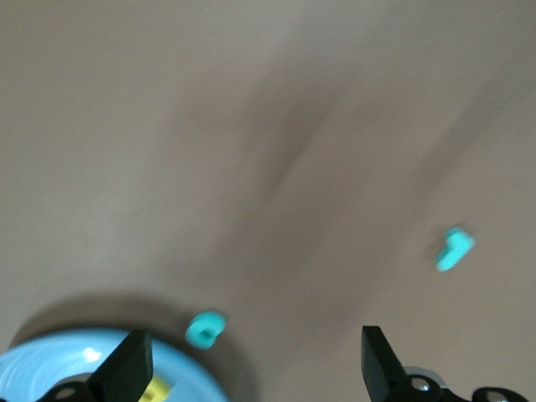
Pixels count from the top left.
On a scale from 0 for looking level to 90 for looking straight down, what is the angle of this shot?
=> approximately 67 deg
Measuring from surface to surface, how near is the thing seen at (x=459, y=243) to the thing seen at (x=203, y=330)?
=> approximately 0.150 m
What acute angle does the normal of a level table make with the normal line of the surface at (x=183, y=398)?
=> approximately 5 deg
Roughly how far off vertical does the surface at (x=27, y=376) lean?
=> approximately 73 deg
